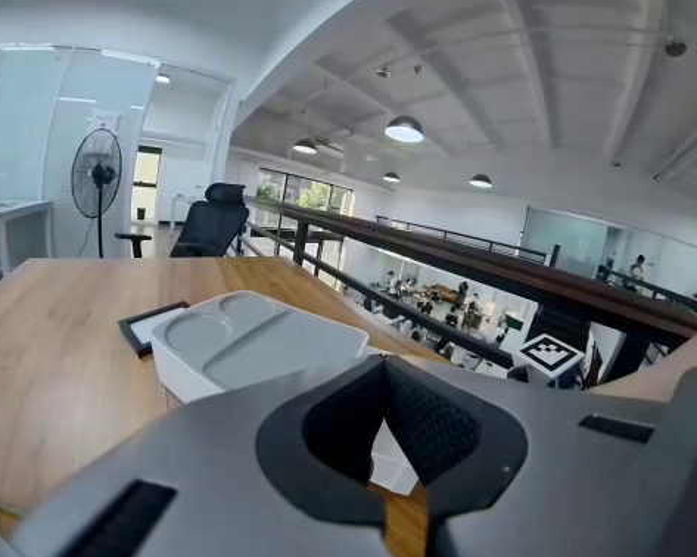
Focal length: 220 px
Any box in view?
yes
